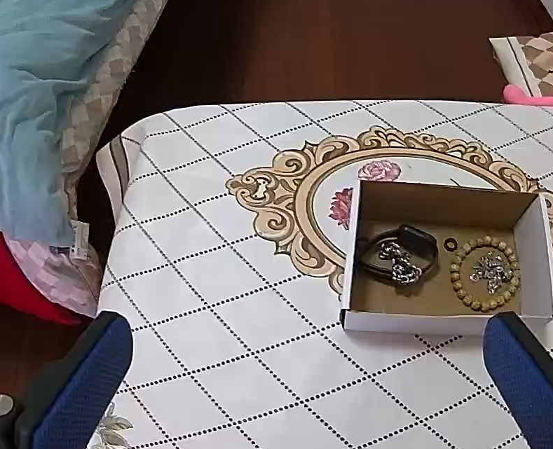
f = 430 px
the cardboard box at (x=537, y=267) or pixel (x=167, y=327) in front = cardboard box at (x=537, y=267)
the worktop at (x=275, y=386) camera distance (centimetres) = 37.2
pixel (x=528, y=275) or pixel (x=530, y=8) in front = pixel (x=528, y=275)
pixel (x=497, y=17) distance from lens (centimetres) = 121.4
nearer of pixel (x=296, y=54) and pixel (x=446, y=208) = pixel (x=446, y=208)
measured depth of pixel (x=336, y=122) (centimetres) = 49.8
3D dist the cardboard box at (x=537, y=267) to the worktop at (x=275, y=386) (centimetres) = 26.2
